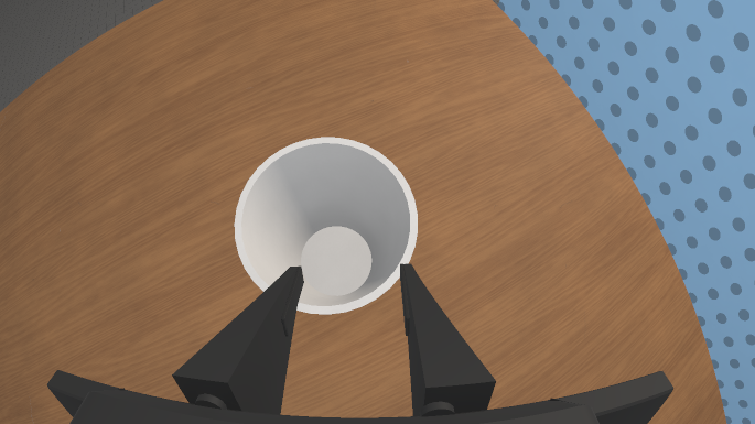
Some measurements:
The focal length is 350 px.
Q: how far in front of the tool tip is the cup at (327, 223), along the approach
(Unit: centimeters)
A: around 11 centimeters
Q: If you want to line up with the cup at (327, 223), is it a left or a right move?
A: left
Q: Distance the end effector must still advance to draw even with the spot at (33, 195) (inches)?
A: around 5 inches
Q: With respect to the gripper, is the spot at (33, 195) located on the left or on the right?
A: left
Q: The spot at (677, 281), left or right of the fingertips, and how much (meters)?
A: right: 0.27 meters
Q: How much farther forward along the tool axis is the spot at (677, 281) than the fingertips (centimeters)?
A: around 10 centimeters
